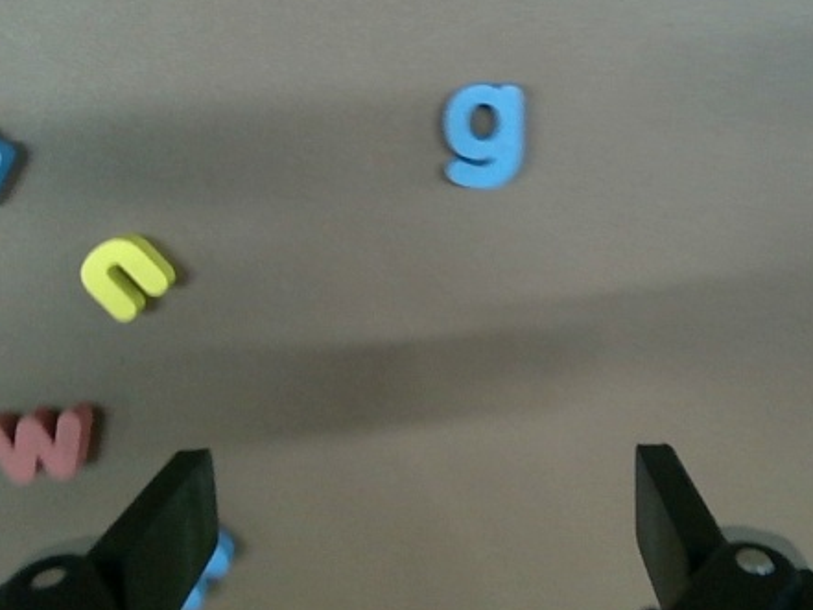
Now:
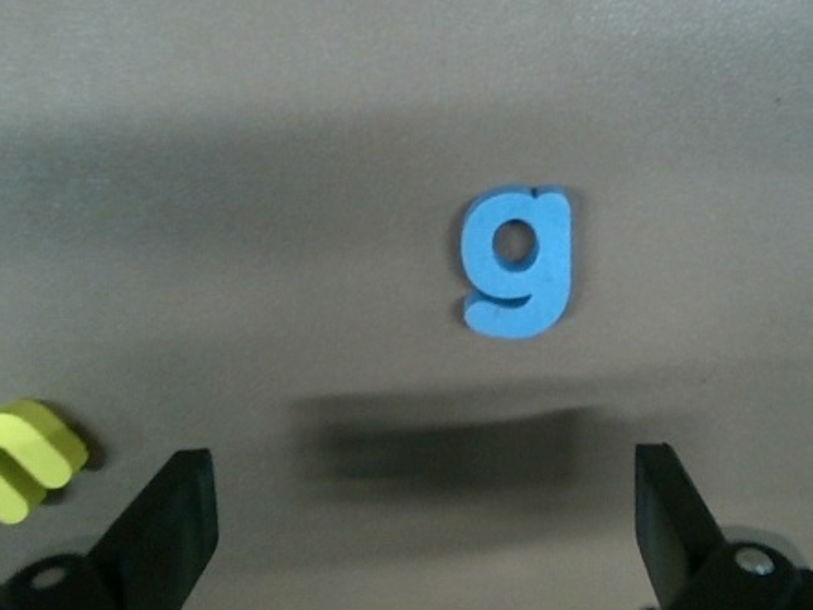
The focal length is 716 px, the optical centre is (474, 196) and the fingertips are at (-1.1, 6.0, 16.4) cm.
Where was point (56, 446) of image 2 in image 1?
[156, 265]
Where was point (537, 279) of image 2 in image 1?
[500, 146]
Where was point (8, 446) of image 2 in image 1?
[122, 263]
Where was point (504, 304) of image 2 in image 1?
[477, 163]
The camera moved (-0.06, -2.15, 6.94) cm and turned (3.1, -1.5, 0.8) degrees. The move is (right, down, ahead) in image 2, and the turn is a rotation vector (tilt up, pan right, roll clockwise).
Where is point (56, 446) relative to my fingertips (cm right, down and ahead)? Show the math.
Same point in image 1: (156, 265)
Lens distortion: small
Without the rotation = (156, 265) rotated by (-3.1, 1.5, -0.8) degrees = (177, 308)
Parallax in y = 308 − 446 = -138 px
Pixels from centre = 308 − 196 = 112 px
Depth = (focal length × move down − pixels from centre × move ahead) / parallax = (716 × (-2.15) − 112 × 6.94) / (-138) = (-1539.4 − 777.28) / (-138) = -2316.68 / (-138) = 16.8 cm
Right of the camera ≈ -9.9 cm
Down from the camera ≈ 6.0 cm
Offset = (right, down, depth) − fingertips = (-9.9, 6.0, 16.8) − (-1.1, 6.0, 16.4) = (-8.8, 0.0, 0.4) cm
Is that point where the fingertips would close? no
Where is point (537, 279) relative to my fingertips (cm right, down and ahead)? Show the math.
Same point in image 1: (500, 146)
Lens distortion: small
Without the rotation = (500, 146) rotated by (-3.1, 1.5, -0.8) degrees = (518, 184)
Parallax in y = 184 − 279 = -95 px
Pixels from centre = 184 − 196 = -12 px
Depth = (focal length × move down − pixels from centre × move ahead) / parallax = (716 × (-2.15) − (-12) × 6.94) / (-95) = (-1539.4 − (-83.28)) / (-95) = -1456.12 / (-95) = 15.3 cm
Right of the camera = (x − centre x) × depth / focal length = (537 − 474) × 15.3 / 716 = 1.3 cm
Down from the camera = (y − centre y) × depth / focal length = (279 − 196) × 15.3 / 716 = 1.8 cm
Offset = (right, down, depth) − fingertips = (1.3, 1.8, 15.3) − (-1.1, 6.0, 16.4) = (2.4, -4.2, -1.1) cm
Is that point where the fingertips would close? no
